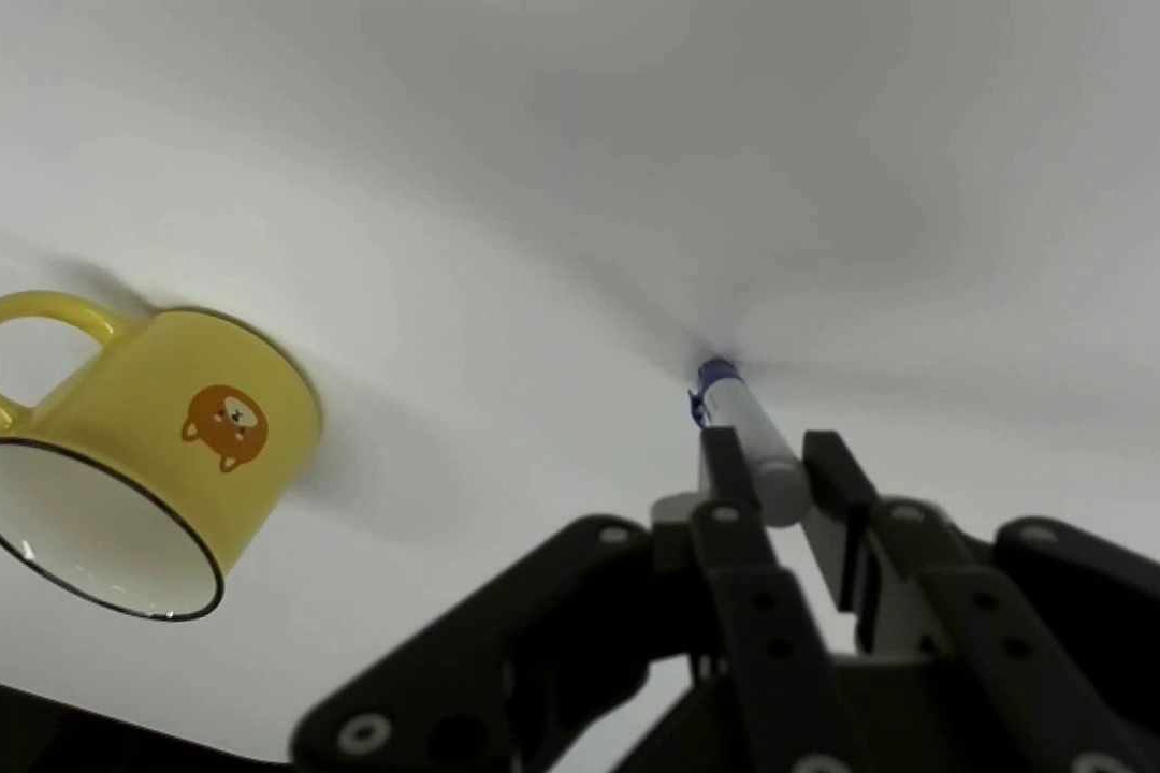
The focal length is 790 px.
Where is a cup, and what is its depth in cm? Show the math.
Location: (173, 419)
Edges: (23, 563), (185, 307)
Span in the image = sqrt((185 - 23)^2 + (563 - 307)^2) = 303 px
True span: about 10.5 cm
Distance = focal length * true span / span in the image = 790 * 10.5 / 303 = 27.4 cm
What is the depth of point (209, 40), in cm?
24.0
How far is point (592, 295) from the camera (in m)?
0.275
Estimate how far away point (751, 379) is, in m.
0.286
